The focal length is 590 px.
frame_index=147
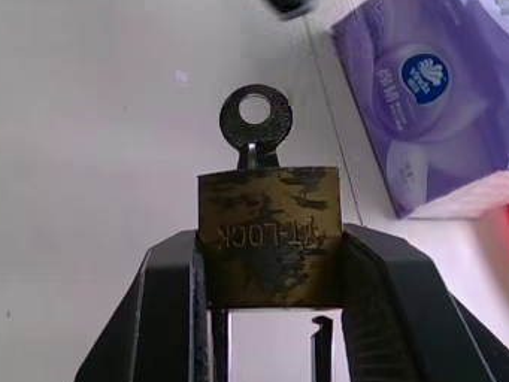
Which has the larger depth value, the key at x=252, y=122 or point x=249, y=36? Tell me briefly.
I think point x=249, y=36.
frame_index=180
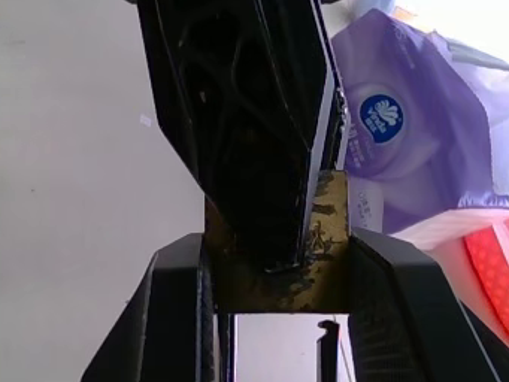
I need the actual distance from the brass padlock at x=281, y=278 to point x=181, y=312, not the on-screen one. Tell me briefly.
Approximately 2.4 centimetres.
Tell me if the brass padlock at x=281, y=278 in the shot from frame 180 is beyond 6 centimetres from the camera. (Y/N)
Y
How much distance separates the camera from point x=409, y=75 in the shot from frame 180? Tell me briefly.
29.8 centimetres, roughly.
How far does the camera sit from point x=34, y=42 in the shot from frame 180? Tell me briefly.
About 22.2 centimetres from the camera.
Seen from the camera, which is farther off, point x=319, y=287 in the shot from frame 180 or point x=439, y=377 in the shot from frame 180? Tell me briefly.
Point x=319, y=287 in the shot from frame 180, I'd say.
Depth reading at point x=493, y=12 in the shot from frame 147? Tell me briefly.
28.3 centimetres, roughly.
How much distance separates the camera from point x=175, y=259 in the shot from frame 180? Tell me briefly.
I'd say 8.6 centimetres.
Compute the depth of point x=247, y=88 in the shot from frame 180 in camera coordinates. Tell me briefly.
Maybe 8.7 centimetres.
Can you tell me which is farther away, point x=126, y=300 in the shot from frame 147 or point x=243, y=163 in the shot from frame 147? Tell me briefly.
That would be point x=243, y=163 in the shot from frame 147.
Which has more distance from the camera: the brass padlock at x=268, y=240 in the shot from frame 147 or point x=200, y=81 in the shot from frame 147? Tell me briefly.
I'd go with point x=200, y=81 in the shot from frame 147.
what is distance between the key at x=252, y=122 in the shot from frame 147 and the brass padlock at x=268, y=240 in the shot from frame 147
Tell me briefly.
They're about 2.9 centimetres apart.
